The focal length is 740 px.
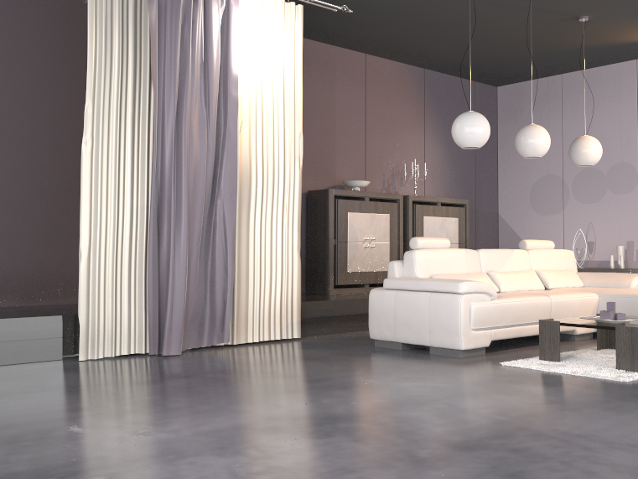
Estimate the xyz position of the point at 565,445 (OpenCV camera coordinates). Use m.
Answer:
(0.93, 0.78, 2.80)

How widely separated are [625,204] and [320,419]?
649cm

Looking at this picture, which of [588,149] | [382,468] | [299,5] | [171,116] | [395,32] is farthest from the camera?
[395,32]

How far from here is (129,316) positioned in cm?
530

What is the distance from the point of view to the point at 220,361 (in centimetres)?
506

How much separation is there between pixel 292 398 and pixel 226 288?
197 centimetres

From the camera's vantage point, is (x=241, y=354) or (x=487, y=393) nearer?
(x=487, y=393)

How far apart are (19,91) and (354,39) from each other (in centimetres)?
346

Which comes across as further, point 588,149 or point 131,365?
point 588,149

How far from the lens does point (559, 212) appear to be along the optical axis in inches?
364

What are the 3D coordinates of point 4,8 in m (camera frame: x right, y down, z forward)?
(-2.46, -1.81, 5.89)

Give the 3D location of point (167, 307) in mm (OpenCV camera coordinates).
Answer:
(-1056, 472, 5265)

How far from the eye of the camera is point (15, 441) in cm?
295

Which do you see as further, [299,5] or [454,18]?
[454,18]

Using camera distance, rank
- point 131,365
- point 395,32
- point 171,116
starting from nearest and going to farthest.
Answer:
point 131,365 < point 171,116 < point 395,32

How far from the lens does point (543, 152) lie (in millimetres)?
6280

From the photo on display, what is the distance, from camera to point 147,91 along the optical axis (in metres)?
5.38

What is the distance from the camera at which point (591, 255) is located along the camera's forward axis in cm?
889

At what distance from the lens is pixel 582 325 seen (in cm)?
472

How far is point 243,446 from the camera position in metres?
2.84

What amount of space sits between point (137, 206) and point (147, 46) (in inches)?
45.7

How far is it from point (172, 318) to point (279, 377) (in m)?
1.24

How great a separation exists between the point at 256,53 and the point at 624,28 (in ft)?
12.6
